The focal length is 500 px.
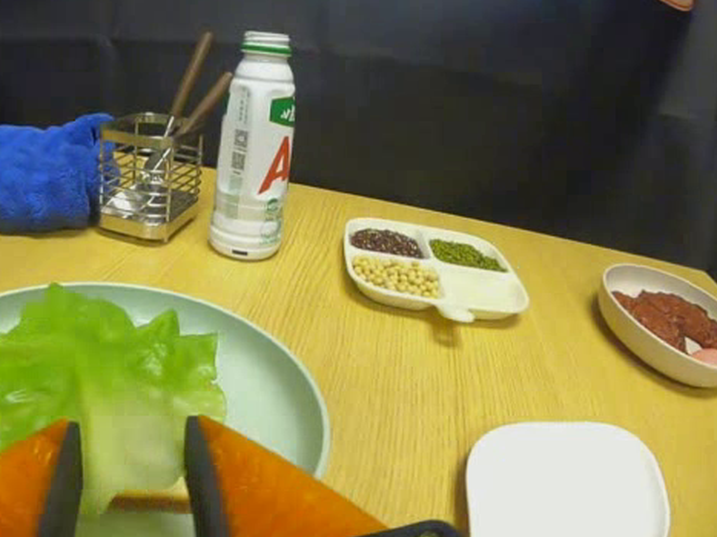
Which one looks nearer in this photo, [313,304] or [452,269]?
[313,304]

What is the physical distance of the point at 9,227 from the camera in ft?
1.147

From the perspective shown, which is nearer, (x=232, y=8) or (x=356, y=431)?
(x=356, y=431)

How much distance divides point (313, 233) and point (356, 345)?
0.214 m

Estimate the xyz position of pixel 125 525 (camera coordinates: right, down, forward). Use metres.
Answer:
(-0.074, 0.114, 0.152)

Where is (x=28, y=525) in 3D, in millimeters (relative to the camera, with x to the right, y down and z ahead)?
(-58, 63, 73)

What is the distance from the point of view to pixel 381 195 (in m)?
0.681

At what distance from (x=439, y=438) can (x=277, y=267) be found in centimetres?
22.8

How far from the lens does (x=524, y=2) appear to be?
548 mm

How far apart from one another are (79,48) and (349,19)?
0.397m

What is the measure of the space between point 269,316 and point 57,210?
0.684 ft

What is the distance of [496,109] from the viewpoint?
0.621 m

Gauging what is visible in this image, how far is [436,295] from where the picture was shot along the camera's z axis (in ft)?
1.297

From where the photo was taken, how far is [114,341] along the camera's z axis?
0.168m

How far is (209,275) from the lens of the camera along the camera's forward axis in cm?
38.4

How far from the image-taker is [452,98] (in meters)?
0.616

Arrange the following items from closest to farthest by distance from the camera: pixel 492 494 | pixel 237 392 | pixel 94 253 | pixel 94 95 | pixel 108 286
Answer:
1. pixel 492 494
2. pixel 237 392
3. pixel 108 286
4. pixel 94 253
5. pixel 94 95

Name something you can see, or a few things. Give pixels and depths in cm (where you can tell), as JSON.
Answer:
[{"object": "bread", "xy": [160, 500], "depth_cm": 15.7}, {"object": "white tray", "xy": [565, 510]}, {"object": "leafy greens", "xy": [83, 378], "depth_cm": 14.7}, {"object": "green plate", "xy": [278, 392], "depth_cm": 24.2}, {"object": "counter", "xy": [370, 375], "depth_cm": 30.5}]
